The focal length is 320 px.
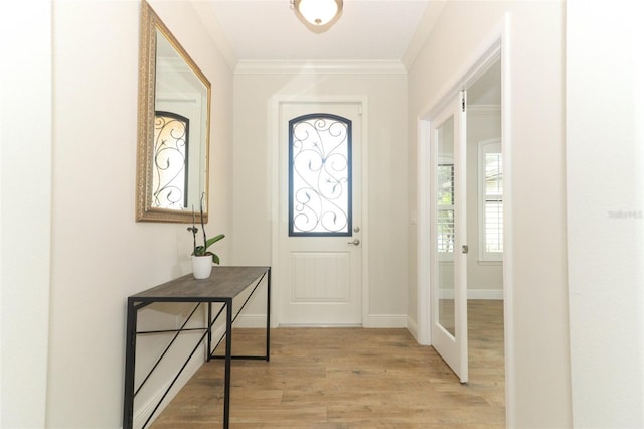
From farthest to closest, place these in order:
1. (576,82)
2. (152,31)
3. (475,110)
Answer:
(475,110) → (152,31) → (576,82)

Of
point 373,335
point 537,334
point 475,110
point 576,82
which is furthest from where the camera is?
point 475,110

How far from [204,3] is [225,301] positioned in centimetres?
217

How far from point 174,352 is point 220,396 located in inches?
15.6

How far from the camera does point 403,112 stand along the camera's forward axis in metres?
3.29

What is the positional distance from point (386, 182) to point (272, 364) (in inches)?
78.4

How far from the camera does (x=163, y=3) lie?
1.83m

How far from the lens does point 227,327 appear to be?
58.4 inches

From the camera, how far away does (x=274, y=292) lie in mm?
3256

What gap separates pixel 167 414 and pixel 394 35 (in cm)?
325

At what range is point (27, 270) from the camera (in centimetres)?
99

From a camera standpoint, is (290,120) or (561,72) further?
(290,120)

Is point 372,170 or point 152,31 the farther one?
point 372,170

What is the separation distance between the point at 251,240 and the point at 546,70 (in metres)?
2.70

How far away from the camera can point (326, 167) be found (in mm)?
3330

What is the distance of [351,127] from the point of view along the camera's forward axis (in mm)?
3338

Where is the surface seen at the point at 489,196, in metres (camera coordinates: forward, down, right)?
(4.57, -0.25, 2.40)

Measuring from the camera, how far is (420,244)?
2.82 m

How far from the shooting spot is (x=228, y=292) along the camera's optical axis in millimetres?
1609

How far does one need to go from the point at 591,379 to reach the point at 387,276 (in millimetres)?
2224

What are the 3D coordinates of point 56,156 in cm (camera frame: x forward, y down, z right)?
(111, -20, -92)

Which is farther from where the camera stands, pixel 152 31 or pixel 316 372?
pixel 316 372

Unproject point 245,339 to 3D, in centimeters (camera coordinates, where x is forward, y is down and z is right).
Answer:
(294, 115, -71)
